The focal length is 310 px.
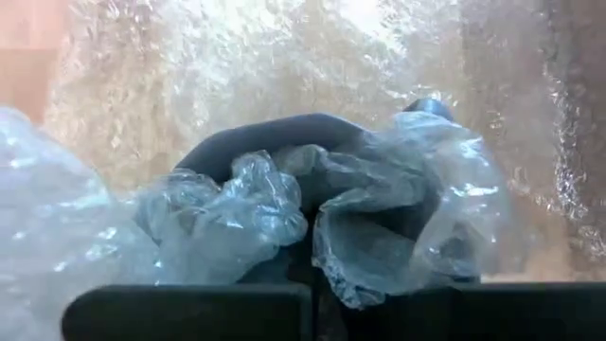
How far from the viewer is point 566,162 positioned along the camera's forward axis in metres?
0.169

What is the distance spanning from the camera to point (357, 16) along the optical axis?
6.59 inches

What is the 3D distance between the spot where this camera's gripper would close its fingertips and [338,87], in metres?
0.084

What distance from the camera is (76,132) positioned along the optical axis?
152mm

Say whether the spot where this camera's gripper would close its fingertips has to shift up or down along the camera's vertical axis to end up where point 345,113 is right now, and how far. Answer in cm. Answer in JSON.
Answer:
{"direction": "up", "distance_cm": 4.9}

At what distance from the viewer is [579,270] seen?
0.536ft

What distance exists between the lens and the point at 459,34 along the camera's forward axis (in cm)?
17.1

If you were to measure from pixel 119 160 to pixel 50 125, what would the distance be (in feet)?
0.127

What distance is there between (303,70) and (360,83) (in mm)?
31

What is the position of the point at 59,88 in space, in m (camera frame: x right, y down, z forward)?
(-0.124, -0.042, 0.154)

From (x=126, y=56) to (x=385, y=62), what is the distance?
13.7 cm

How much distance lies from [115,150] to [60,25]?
72mm

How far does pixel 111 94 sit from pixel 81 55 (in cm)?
2.6

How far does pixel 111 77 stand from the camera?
15.6cm

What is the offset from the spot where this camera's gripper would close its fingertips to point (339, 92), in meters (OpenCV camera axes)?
(0.008, -0.061, 0.054)

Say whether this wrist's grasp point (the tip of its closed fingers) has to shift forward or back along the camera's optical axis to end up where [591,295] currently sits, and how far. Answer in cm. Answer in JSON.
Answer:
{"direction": "back", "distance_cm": 7.3}

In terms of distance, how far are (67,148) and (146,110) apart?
0.041 meters

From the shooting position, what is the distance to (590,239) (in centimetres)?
16.6

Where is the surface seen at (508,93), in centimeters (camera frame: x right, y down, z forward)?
(11.5, -4.4, 17.0)

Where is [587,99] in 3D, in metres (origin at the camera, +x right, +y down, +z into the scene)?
(0.162, -0.041, 0.173)

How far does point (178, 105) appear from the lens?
15.7 cm

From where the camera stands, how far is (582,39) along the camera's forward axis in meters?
0.176
